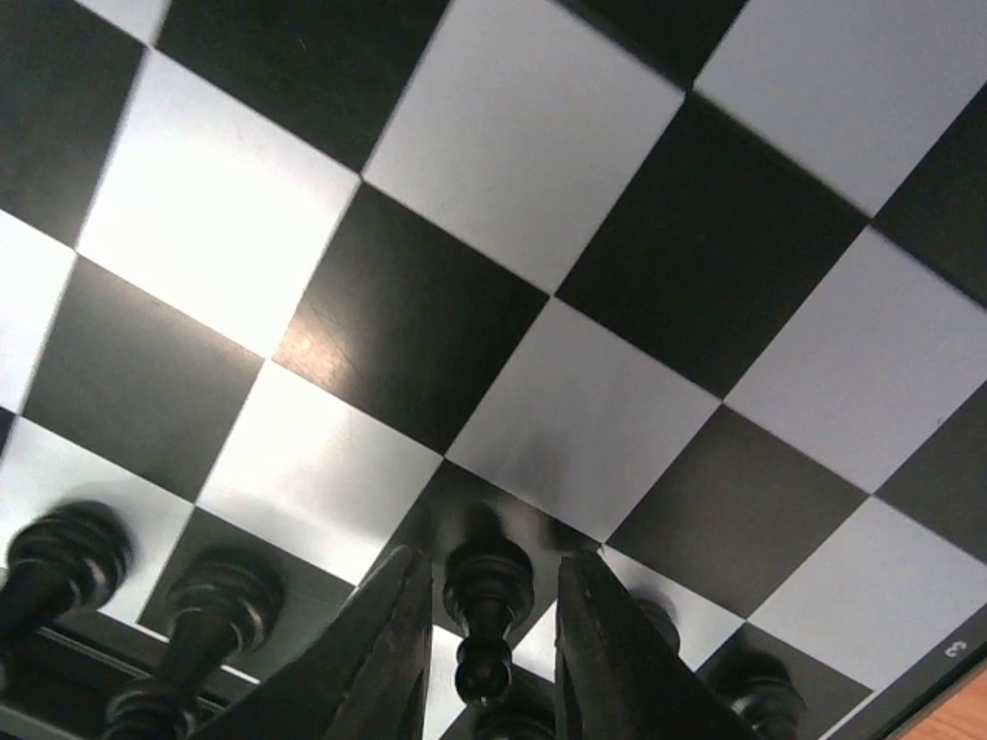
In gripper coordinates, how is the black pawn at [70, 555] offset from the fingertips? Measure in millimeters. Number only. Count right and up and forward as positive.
[-72, 1, 3]
